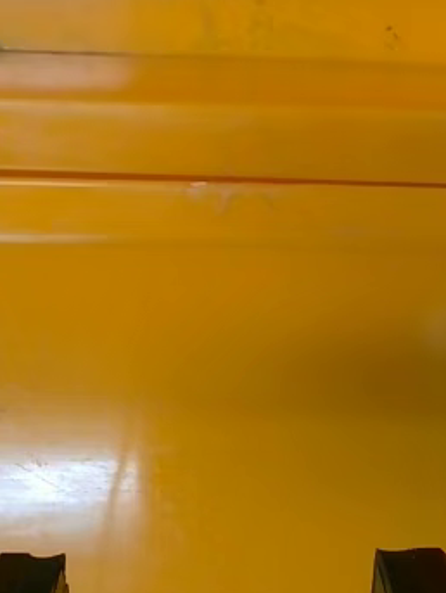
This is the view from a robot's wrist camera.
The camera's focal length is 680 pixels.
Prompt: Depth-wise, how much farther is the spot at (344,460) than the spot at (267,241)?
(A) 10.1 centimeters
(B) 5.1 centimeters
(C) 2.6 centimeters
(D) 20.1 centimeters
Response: (A) 10.1 centimeters

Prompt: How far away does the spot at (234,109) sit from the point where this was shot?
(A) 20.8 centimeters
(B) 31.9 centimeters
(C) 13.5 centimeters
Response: (C) 13.5 centimeters

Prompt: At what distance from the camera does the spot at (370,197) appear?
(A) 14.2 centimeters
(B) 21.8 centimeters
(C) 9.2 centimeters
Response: (A) 14.2 centimeters

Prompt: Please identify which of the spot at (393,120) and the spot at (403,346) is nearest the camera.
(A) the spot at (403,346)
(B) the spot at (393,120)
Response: (B) the spot at (393,120)

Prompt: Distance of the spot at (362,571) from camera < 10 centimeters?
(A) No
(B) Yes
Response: (A) No

